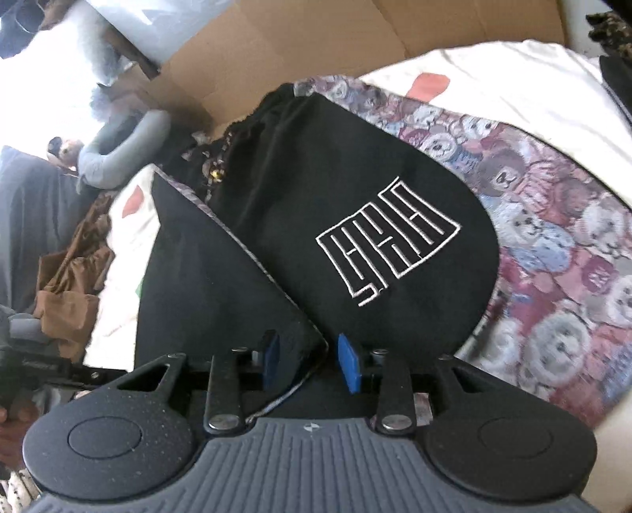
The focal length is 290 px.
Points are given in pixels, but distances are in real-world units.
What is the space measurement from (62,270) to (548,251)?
2.647 feet

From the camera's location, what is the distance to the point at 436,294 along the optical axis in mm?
158

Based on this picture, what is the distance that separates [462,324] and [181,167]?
0.525m

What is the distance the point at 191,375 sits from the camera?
8.4 cm

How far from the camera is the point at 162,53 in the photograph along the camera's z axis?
49.6 centimetres

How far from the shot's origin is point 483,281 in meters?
0.144

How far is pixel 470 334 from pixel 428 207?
0.309 feet

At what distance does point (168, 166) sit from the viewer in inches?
20.35

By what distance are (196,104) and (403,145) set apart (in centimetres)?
61.4

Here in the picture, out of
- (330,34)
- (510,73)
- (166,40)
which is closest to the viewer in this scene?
(510,73)

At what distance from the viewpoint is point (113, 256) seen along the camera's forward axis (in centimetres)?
53.8

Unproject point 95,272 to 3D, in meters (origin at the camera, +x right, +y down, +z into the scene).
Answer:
(-0.478, 0.012, 0.516)

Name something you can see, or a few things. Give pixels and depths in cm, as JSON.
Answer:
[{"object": "bed", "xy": [490, 75], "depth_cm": 21.3}, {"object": "bear-print cloth", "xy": [553, 257], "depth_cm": 12.4}]

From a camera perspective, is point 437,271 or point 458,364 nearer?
point 458,364

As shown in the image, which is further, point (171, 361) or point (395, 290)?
point (395, 290)

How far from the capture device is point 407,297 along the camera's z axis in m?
0.167

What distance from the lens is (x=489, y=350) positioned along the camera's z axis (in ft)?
0.416

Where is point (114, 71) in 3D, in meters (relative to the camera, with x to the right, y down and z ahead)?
(-0.507, -0.498, 0.490)
